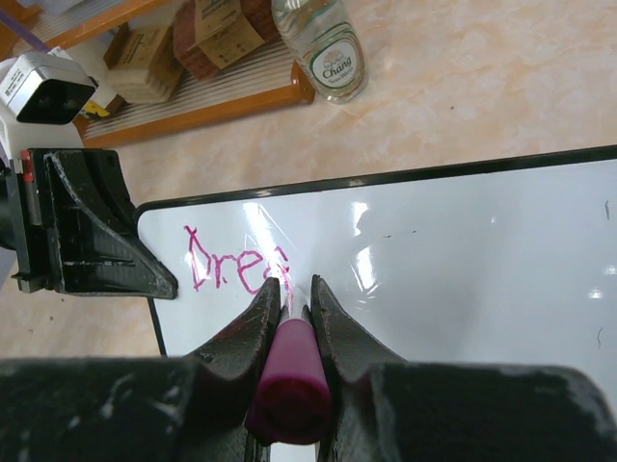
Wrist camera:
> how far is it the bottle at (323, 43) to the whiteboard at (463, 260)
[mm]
Roughly 264 millimeters.
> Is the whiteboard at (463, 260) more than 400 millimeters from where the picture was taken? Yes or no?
No.
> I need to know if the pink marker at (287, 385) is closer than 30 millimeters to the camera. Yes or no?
No.
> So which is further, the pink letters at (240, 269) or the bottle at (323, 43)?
The bottle.
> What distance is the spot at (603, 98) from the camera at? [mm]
Roughly 298 millimeters.
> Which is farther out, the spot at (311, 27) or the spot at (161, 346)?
The spot at (311, 27).
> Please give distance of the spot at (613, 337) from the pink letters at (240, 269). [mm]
Roughly 194 millimeters.
